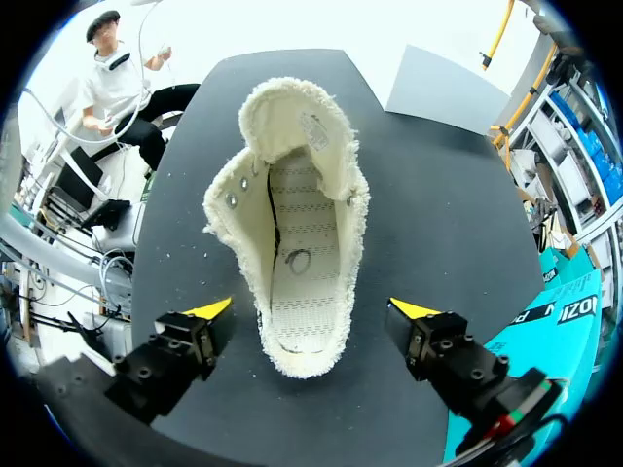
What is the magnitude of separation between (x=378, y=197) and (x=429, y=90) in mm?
238

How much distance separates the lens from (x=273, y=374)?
0.153 m

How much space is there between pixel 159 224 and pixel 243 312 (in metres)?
0.158

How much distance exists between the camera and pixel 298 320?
0.540 ft

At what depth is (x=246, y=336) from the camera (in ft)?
0.543

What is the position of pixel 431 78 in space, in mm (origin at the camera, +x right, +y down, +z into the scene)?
(194, -253, 221)

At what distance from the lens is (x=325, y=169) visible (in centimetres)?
14.8

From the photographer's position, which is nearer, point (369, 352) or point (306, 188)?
point (369, 352)

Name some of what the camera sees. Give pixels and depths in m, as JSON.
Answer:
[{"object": "shoe", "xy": [297, 243], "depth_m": 0.193}]

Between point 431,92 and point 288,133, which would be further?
point 431,92

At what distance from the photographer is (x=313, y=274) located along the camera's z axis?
7.15 inches

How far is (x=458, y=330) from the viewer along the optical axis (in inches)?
2.44

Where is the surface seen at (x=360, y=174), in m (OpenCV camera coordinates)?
(0.026, -0.032, 0.109)

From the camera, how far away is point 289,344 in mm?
155

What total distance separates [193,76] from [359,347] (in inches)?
67.72

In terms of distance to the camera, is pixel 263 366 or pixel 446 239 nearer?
pixel 263 366

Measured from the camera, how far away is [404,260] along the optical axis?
202 millimetres

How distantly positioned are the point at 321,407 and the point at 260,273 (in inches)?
5.67
